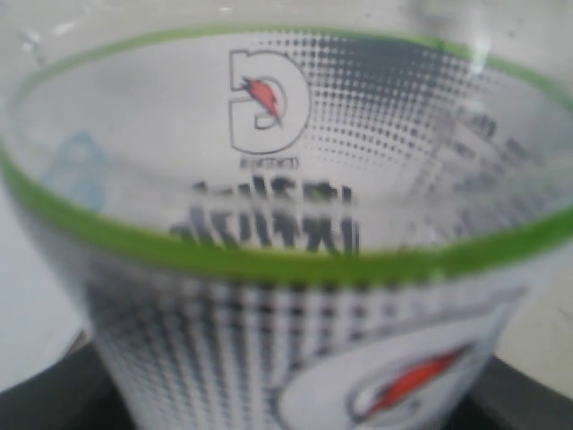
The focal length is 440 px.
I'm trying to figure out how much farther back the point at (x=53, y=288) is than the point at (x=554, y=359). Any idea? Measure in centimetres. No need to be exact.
~4 centimeters
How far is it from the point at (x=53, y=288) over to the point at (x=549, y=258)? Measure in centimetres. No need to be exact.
~25 centimeters
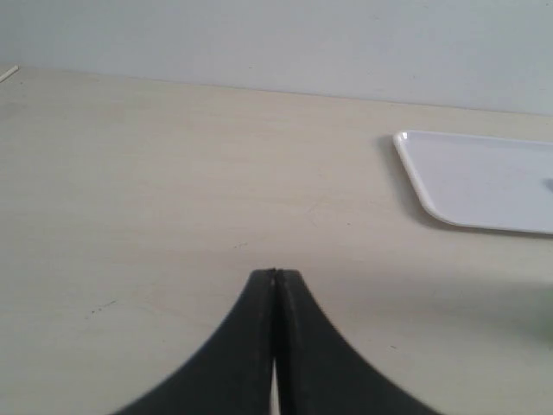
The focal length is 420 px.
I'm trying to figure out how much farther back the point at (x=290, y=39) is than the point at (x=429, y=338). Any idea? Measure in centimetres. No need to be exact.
~34 centimeters
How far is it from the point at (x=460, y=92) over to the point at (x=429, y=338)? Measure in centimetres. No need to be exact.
~51 centimeters
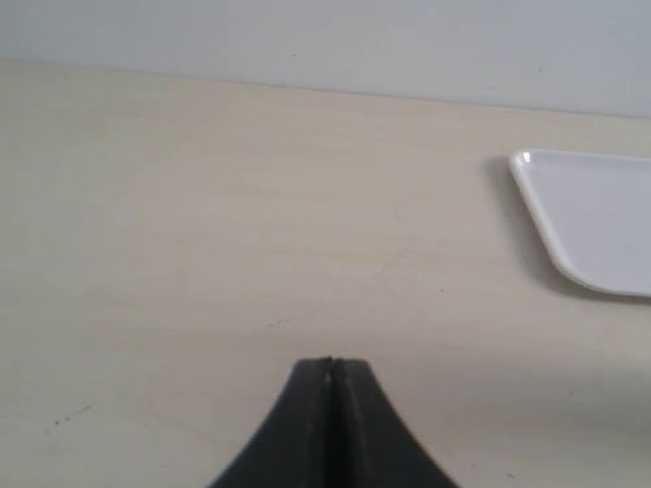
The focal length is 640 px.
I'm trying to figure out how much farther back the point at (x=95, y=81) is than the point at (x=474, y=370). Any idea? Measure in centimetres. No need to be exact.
~31 centimeters
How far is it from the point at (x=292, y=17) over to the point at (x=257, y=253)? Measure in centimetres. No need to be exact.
~33 centimeters
